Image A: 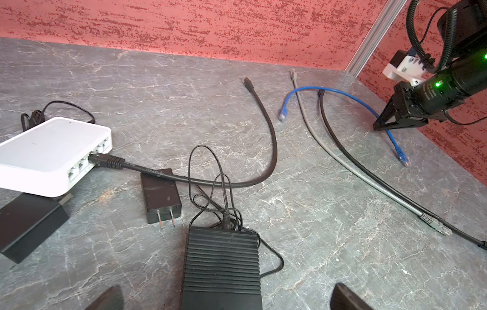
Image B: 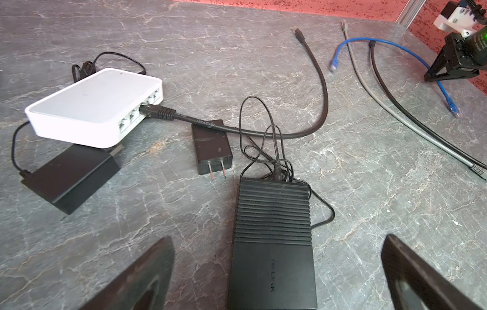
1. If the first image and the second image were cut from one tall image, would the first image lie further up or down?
up
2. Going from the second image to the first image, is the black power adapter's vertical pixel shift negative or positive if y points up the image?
negative
